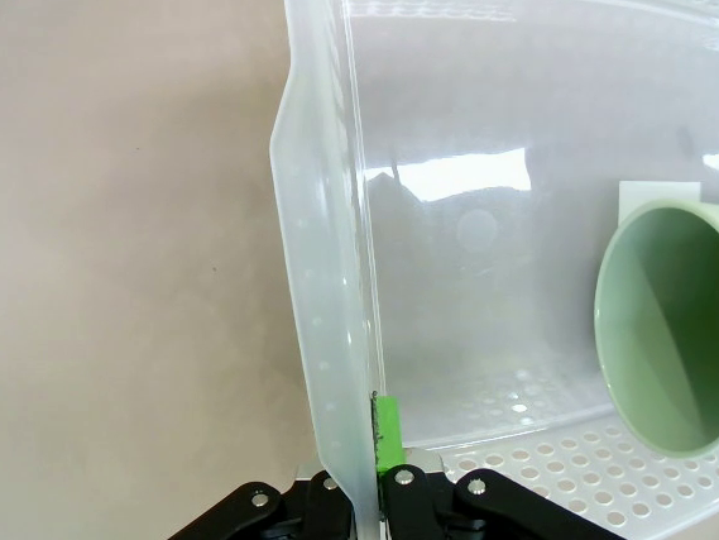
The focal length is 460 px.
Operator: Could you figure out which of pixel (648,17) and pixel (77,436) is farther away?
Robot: pixel (77,436)
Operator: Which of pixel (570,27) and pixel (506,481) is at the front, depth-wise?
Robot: pixel (506,481)
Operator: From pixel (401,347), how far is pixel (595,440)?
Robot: 99 mm
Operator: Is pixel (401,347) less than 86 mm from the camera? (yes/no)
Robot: no
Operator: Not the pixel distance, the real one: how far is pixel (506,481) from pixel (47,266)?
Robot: 183 mm
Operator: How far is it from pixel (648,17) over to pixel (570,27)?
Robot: 40 mm
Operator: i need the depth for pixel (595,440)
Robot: 173 mm
